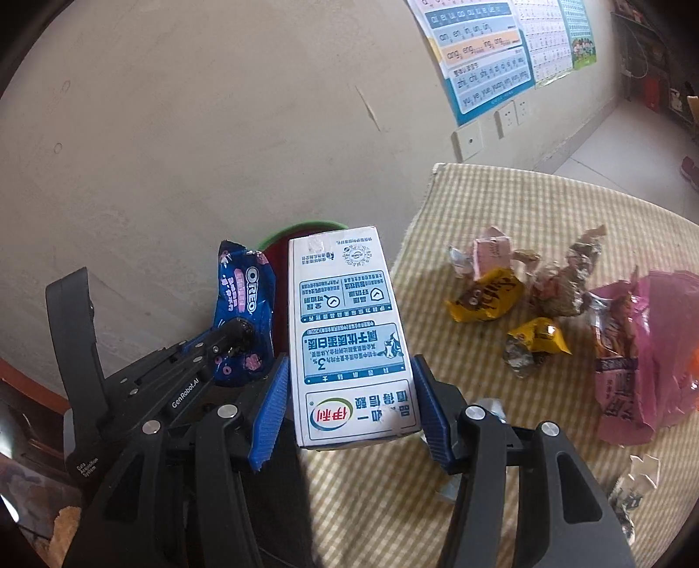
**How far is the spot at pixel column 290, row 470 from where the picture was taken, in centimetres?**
approx. 22.2 cm

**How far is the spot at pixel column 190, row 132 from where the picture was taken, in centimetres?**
approx. 30.1 cm

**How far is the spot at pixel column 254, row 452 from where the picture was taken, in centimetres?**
approx. 6.4 cm

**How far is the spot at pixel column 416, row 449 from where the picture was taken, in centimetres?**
approx. 20.0 cm

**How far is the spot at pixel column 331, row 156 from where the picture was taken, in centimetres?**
approx. 43.8 cm

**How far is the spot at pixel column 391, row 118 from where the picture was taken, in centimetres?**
approx. 42.9 cm

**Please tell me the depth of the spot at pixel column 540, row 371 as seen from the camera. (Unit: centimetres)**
approx. 18.1 cm

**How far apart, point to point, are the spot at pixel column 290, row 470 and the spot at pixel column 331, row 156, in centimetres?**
approx. 47.6 cm

